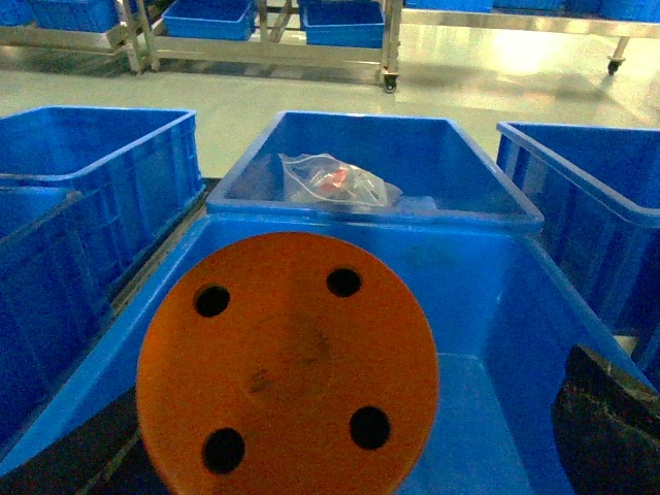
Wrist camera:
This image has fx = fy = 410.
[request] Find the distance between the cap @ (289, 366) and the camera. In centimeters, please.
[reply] 6.6 centimeters
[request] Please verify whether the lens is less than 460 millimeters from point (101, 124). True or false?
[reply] False
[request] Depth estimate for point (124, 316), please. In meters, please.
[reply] 0.271 meters
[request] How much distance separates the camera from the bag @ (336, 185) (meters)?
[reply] 0.640 meters
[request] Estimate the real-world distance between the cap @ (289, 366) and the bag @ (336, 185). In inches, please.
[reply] 23.1 inches
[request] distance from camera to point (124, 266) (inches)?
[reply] 23.1 inches
